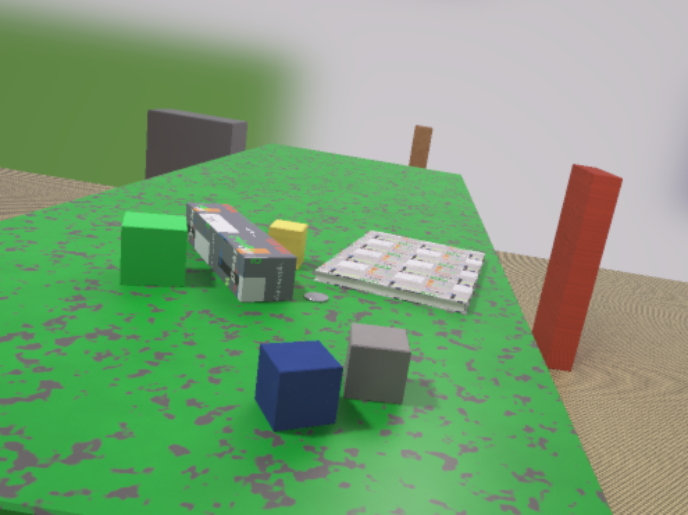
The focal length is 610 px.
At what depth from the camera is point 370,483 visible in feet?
0.935

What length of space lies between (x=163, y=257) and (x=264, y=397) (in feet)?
0.686

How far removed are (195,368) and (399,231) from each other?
496 mm

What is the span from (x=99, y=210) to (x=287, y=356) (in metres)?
0.469

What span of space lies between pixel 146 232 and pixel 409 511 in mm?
316

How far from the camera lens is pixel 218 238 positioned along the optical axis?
543 mm

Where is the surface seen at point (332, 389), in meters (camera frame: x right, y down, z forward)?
(-0.006, 0.070, 0.325)

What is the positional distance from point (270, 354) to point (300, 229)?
0.273m

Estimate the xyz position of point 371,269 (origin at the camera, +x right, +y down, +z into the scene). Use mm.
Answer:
(28, 12, 595)

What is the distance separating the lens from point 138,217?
1.692 ft

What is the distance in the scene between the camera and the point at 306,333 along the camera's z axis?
0.449 metres

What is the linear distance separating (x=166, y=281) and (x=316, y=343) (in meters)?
0.204

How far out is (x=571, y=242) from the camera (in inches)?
104.41

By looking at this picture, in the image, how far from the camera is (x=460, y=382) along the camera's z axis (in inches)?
15.84

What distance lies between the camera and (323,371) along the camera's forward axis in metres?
0.319

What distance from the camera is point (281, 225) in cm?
59.4

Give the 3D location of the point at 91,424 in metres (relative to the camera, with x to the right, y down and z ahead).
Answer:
(-0.123, 0.082, 0.308)

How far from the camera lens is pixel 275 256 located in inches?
19.53
